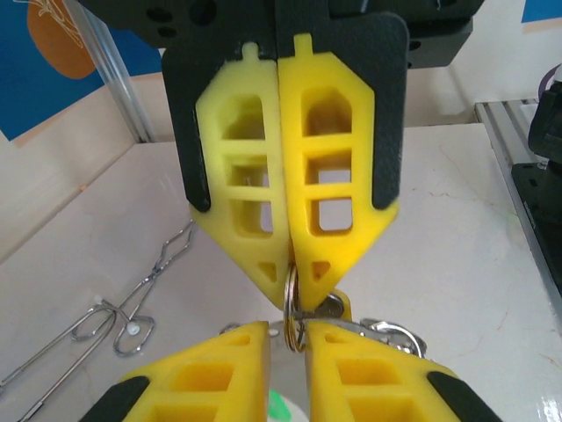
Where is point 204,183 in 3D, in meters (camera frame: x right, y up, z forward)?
(-0.018, 0.006, 0.082)

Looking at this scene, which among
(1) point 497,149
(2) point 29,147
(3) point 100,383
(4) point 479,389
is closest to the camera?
(4) point 479,389

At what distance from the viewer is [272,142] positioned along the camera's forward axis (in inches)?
2.99

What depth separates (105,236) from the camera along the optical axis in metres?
0.520

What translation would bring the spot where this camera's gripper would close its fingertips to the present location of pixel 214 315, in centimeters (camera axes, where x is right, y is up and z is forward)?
(-7.2, -7.6, 27.2)

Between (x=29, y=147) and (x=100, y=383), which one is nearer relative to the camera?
(x=100, y=383)

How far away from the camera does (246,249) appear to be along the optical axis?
8.6cm

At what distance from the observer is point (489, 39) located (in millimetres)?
547

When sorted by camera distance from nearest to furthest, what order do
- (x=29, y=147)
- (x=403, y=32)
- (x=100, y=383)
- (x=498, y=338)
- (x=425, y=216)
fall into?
(x=403, y=32)
(x=498, y=338)
(x=100, y=383)
(x=425, y=216)
(x=29, y=147)

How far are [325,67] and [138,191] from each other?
0.601 m

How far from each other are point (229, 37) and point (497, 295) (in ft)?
1.133

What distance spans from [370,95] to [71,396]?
1.279 feet

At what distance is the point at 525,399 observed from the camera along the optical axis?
25.1 centimetres

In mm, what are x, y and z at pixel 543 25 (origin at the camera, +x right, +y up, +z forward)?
(398, 281, 519)

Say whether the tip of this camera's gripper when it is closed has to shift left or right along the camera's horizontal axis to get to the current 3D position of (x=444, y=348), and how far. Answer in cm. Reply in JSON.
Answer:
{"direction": "right", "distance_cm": 13.7}

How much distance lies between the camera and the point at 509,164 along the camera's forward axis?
1.513 feet

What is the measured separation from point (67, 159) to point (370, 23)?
2.441 ft

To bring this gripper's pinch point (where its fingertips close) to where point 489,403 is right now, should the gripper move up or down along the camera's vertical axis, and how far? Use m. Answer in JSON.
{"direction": "down", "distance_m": 0.108}

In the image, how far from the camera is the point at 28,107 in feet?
1.957

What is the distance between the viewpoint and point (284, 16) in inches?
2.63

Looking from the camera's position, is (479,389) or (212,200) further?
(479,389)

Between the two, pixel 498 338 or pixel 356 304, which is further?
pixel 356 304

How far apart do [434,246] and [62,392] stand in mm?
405

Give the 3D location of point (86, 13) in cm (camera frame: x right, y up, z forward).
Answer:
(-38.5, 38.9, 67.5)

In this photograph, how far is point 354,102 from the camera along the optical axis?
70mm

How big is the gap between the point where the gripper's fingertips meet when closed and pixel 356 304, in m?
0.265
